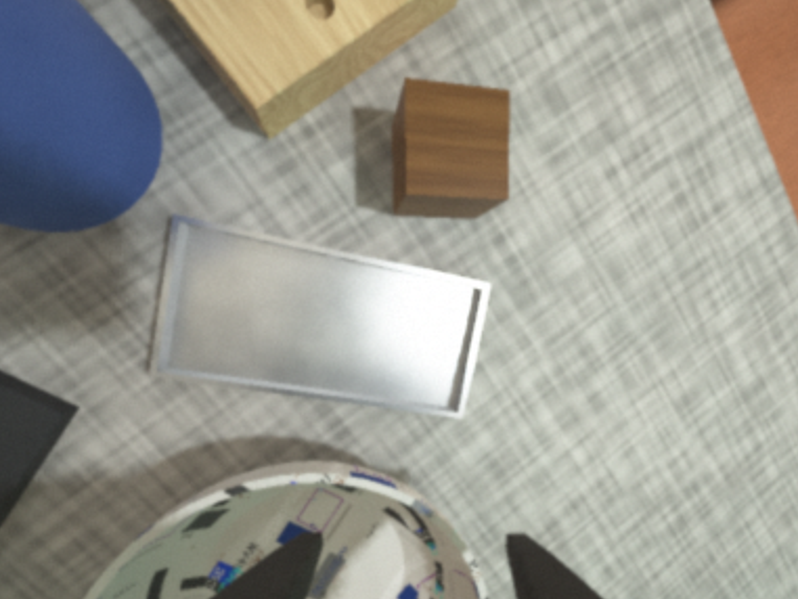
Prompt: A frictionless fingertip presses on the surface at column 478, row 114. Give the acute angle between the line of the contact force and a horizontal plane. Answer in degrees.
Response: Roughly 90 deg

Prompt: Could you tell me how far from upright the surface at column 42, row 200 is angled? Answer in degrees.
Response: Roughly 0 deg

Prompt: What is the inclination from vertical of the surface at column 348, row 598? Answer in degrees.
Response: Roughly 90 deg

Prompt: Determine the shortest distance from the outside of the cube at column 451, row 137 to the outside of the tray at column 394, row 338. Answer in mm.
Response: Roughly 19 millimeters

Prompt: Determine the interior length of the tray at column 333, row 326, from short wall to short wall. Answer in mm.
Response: Roughly 106 millimeters

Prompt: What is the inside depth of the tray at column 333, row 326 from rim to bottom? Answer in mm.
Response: Roughly 8 millimeters

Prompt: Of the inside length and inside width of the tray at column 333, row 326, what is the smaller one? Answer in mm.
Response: Roughly 50 millimeters

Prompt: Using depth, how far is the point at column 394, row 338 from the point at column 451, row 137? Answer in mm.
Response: Roughly 73 millimeters

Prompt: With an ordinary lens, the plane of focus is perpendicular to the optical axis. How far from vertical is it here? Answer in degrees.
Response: Roughly 82 deg

